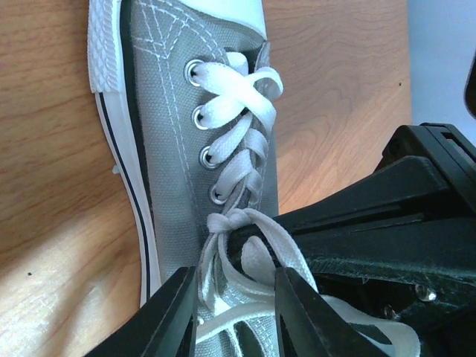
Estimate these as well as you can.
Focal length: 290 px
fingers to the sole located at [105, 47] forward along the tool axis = 39 millimetres.
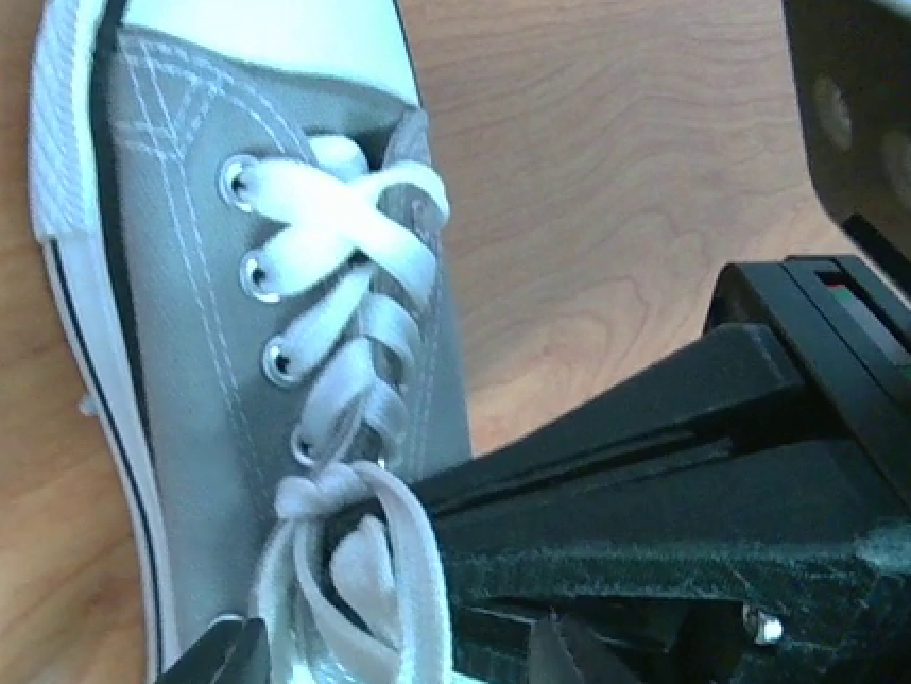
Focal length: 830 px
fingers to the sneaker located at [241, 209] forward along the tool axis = 65 millimetres.
